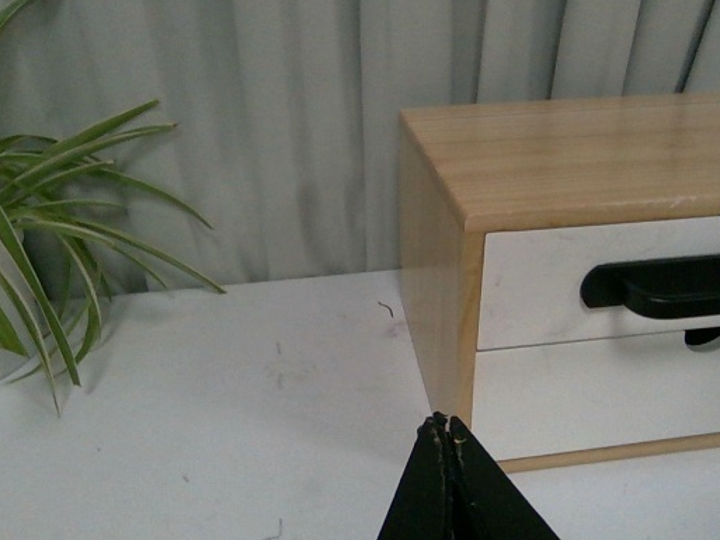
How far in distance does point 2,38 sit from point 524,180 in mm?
471

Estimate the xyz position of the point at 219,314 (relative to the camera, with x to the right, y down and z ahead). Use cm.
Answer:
(-15.4, 5.0, 61.9)

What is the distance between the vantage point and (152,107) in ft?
1.800

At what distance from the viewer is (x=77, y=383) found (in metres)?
0.479

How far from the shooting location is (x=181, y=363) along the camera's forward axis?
1.770 feet

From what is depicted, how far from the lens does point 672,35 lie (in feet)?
1.818

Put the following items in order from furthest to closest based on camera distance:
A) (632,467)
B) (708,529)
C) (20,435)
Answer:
(20,435), (632,467), (708,529)

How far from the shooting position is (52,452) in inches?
17.42

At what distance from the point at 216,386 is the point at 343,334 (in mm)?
138

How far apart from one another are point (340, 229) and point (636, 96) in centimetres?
33.6

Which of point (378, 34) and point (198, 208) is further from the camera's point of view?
point (198, 208)

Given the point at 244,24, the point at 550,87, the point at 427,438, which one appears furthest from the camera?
the point at 550,87

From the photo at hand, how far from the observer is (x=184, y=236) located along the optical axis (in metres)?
0.626

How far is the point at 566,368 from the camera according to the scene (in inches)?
13.91

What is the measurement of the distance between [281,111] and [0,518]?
41.2 centimetres

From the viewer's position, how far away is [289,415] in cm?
47.0

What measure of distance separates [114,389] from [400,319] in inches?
11.27

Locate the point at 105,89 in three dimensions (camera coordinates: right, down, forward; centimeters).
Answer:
(-23.7, -16.9, 53.6)

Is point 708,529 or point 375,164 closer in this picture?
point 708,529

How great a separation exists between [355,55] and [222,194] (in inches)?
7.88

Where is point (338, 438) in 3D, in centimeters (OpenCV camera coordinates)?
(-1.7, 13.5, 44.4)

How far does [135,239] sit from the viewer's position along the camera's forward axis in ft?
2.000

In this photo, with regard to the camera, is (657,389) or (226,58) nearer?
(657,389)
